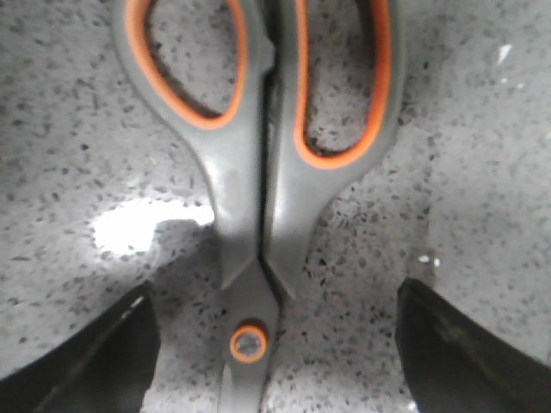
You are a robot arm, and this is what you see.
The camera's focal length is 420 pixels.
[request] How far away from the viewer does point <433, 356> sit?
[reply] 0.094 m.
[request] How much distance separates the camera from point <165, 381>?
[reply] 0.134 m.
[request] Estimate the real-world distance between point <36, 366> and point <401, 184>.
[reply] 0.103 m.
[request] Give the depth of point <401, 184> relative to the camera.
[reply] 0.130 m.
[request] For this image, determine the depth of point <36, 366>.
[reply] 0.076 m.
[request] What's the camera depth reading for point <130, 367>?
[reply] 0.095 m.
